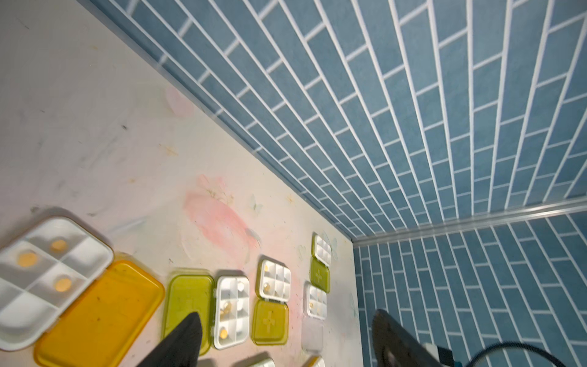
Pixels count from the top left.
To be in line with the orange-lidded box @ column 47, row 270, the fingertips should slide 23.0cm left.
Measured along the approach axis, the fingertips are short of the orange-lidded box @ column 47, row 270 by 8.4cm.
